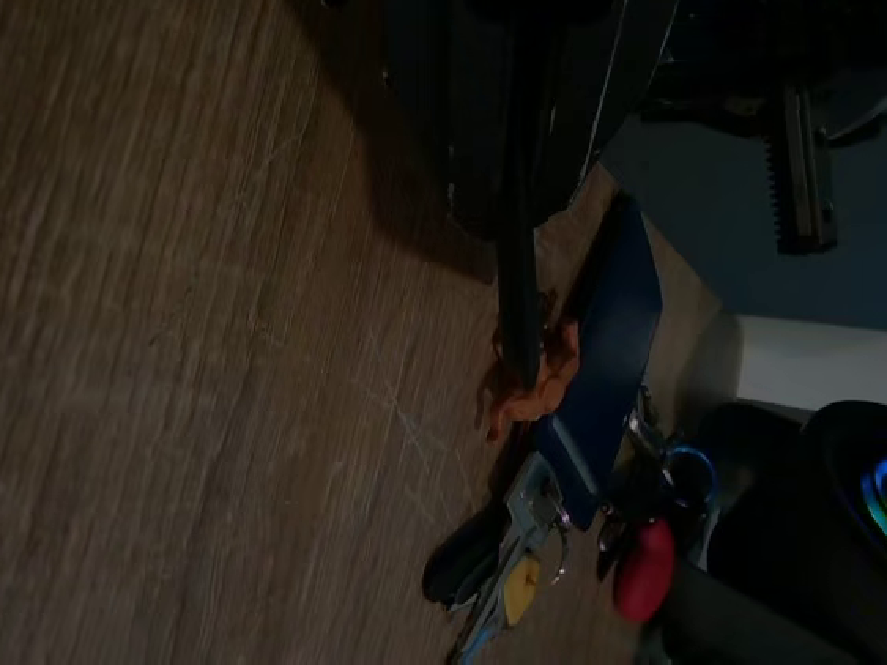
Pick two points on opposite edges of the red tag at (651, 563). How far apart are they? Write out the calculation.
Physical size: about 4.3 cm
Opposite edges: (622, 615), (670, 532)
Size in the image = sqrt((670 - 622)^2 + (615 - 532)^2) = 96 px
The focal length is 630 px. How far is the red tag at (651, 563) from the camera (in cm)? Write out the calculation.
Depth = focal length * physical size / size in the image = 630 * 4.3 / 96 = 28.2 cm
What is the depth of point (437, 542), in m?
0.154
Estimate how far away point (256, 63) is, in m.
0.095
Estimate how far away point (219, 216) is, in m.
0.094
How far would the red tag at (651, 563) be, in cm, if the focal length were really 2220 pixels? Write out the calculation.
Depth = focal length * physical size / size in the image = 2220 * 4.3 / 96 = 99.4 cm
